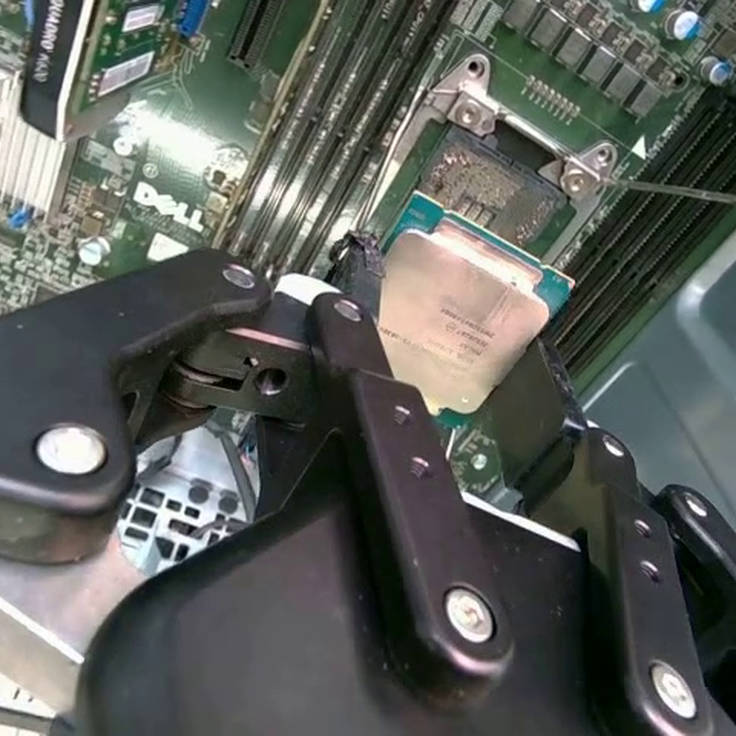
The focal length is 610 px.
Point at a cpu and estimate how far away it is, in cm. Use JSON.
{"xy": [463, 308], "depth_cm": 14.9}
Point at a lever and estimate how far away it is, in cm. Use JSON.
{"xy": [687, 193], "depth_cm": 21.9}
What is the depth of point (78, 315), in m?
0.080
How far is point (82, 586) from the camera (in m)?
0.062
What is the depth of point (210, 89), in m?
0.204
